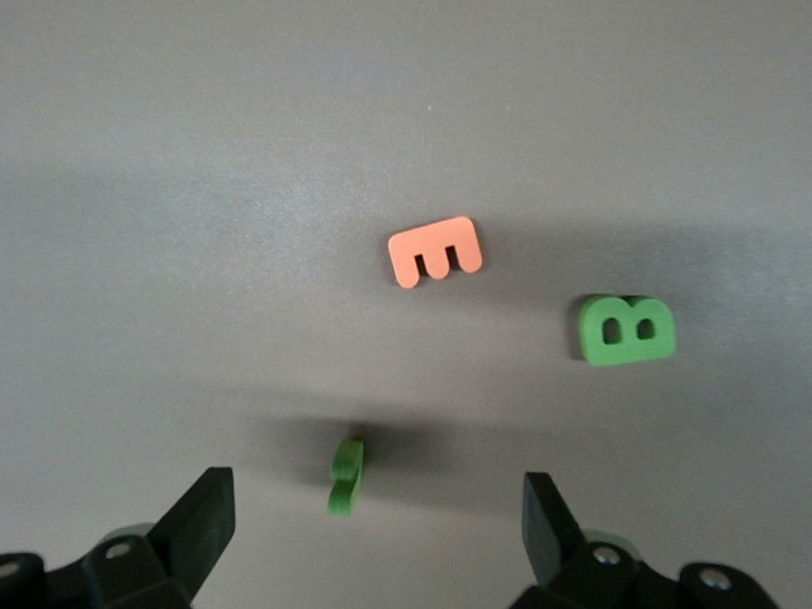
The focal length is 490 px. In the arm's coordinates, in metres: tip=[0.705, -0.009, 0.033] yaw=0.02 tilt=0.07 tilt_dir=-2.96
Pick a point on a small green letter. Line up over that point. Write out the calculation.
Small green letter: pixel (344, 477)
Where the gripper would land: (390, 456)
Offset right in the image ≈ -0.014 m
Offset up in the image ≈ 0.001 m
Image right, in the arm's axes = (cos(yaw), sin(yaw)) = (cos(0.02), sin(0.02)) = (1.000, 0.020)
Image up, in the arm's axes = (-sin(yaw), cos(yaw)) = (-0.020, 1.000)
Move = offset right × image right + offset up × image up = -0.014 × (1.000, 0.020) + 0.001 × (-0.020, 1.000) = (-0.014, 0.001) m
New position = tip + move = (0.705, -0.009) + (-0.014, 0.001) = (0.691, -0.008) m
Length of the move = √((-0.014)² + 0.001²) = 0.014 m
Lined up before the move (within 0.02 m)? 0.014 < 0.02, so yes
